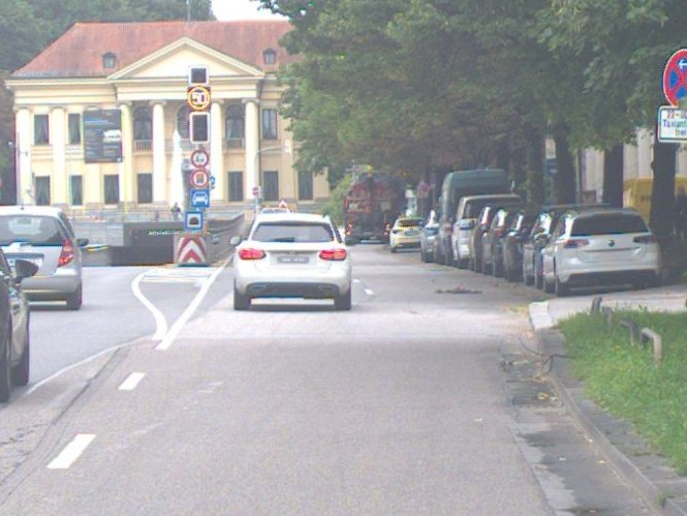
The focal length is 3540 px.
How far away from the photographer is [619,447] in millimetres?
22622

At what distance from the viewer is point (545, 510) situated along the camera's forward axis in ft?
58.3

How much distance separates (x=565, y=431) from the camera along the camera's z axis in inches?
957

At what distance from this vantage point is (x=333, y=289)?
52.1 metres

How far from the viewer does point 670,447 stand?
67.9 ft
